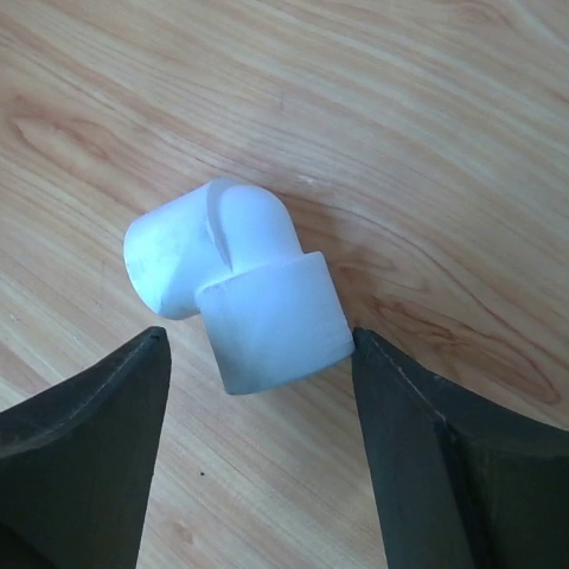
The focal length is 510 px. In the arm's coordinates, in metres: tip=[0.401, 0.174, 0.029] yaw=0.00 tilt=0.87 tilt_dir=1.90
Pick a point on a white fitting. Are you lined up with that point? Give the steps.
White fitting: pixel (217, 263)
Where the gripper would land if it went straight down: (246, 343)
Gap right in the image ≈ 0.001 m
Gap up in the image ≈ 0.024 m
Image right, in the arm's axes = (cos(yaw), sin(yaw)) = (cos(0.00), sin(0.00)) = (1.000, 0.000)
Image up, in the arm's axes = (-sin(yaw), cos(yaw)) = (0.000, 1.000)
Move = gap right × image right + gap up × image up = 0.001 × (1.000, 0.000) + 0.024 × (0.000, 1.000) = (0.001, 0.024) m
New position = tip + move = (0.401, 0.174) + (0.001, 0.024) = (0.402, 0.198) m
Distance to move = √(0.001² + 0.024²) = 0.024 m
Lined up (within 0.02 m)? 0.024 ≥ 0.02, so no
